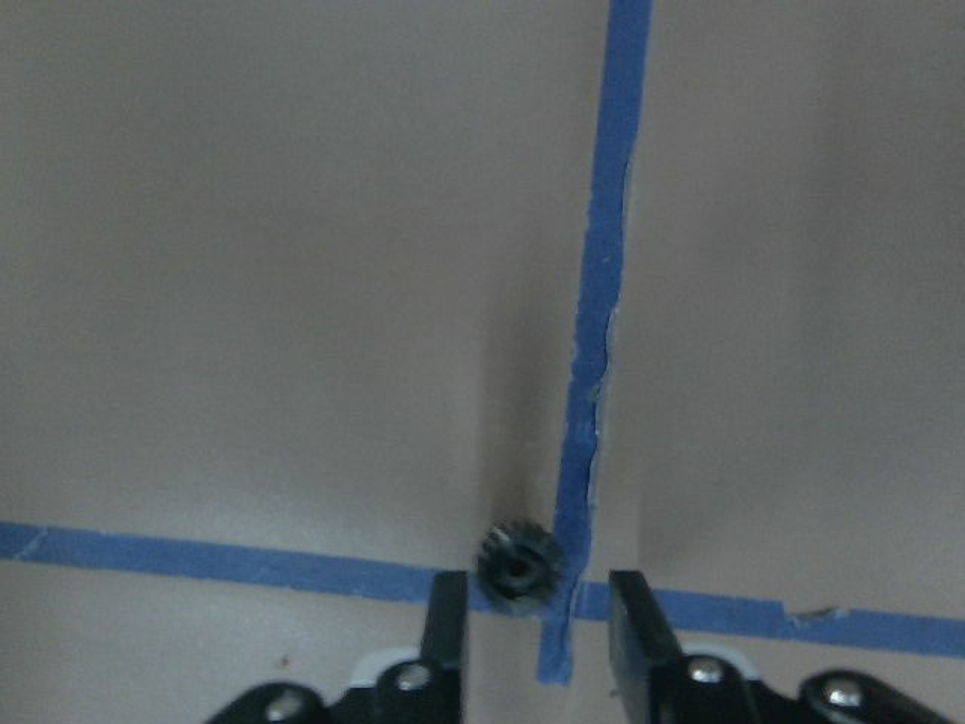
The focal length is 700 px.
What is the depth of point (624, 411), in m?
0.174
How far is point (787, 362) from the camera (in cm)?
17.2
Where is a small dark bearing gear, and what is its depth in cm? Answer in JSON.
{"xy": [520, 558], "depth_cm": 17.1}
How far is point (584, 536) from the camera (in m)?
0.177
